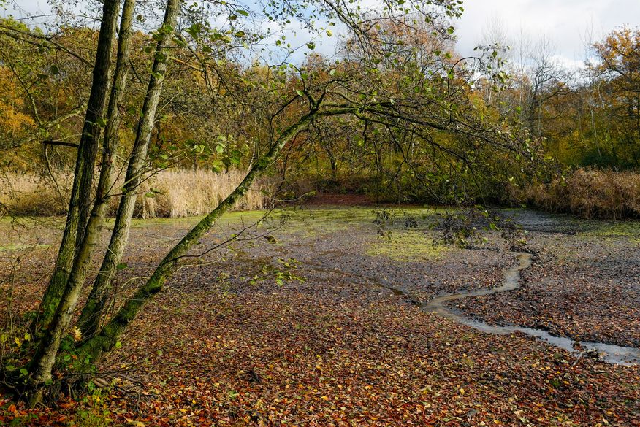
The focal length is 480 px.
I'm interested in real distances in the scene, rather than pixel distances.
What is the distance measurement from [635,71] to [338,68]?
30914 millimetres

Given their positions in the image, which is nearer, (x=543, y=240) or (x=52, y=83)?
(x=52, y=83)

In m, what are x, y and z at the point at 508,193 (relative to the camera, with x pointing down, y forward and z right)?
(-0.15, 3.53, 1.39)

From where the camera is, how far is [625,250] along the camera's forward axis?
36.9 feet

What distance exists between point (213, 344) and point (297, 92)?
2.99 m

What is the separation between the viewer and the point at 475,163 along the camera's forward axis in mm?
3722

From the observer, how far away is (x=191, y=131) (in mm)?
5327

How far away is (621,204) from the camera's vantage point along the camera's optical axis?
16.7m

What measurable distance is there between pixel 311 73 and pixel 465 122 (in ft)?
3.96

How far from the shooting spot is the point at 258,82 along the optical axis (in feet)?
12.7

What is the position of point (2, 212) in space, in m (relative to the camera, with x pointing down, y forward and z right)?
(-0.02, 4.90, -3.30)

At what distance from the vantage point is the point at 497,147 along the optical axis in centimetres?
356

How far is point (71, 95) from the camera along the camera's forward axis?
4.74 m

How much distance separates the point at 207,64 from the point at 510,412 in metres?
3.94

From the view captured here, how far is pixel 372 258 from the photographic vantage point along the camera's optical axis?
10.7m

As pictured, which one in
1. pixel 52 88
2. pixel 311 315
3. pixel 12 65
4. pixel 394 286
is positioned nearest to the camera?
pixel 12 65

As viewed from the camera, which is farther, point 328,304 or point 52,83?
point 328,304

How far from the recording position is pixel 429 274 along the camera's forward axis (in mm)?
9150

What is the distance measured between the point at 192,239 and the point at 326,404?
181cm

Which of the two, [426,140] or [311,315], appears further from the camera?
[311,315]

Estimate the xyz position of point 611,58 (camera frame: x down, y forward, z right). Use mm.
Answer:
(-11849, 36454, 22150)

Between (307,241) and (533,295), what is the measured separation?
644 cm

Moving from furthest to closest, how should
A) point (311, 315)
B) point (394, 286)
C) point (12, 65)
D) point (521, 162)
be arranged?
point (394, 286) > point (311, 315) > point (12, 65) > point (521, 162)
